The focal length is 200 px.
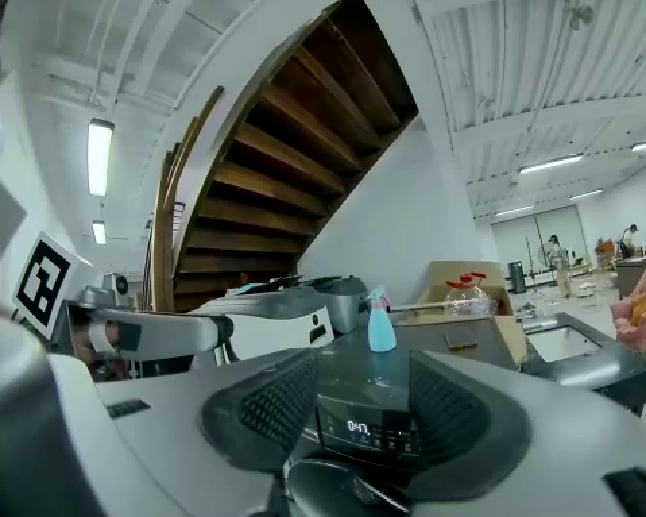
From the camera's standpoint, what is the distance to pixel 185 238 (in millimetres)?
1341

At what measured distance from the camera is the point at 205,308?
948 mm

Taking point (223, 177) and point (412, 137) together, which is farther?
point (412, 137)

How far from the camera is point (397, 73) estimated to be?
3.789ft

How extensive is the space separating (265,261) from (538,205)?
255.11 inches

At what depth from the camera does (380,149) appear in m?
1.737

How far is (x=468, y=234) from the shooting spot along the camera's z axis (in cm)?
176.8

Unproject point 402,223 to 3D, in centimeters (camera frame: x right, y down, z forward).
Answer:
(72.5, -32.4, 173.0)

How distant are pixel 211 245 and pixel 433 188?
1.966 m

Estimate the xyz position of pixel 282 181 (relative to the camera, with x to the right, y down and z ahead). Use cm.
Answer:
(-35.1, -63.4, 163.4)

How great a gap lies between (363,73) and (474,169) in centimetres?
297.6

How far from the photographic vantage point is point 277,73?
33.13 inches

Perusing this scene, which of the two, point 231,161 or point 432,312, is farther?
point 231,161

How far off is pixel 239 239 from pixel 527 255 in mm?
6738

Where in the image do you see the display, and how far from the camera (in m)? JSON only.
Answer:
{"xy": [366, 425], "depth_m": 0.307}

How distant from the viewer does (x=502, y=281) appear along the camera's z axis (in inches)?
44.43

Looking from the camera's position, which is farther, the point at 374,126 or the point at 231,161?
the point at 374,126

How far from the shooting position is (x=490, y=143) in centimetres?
199.4
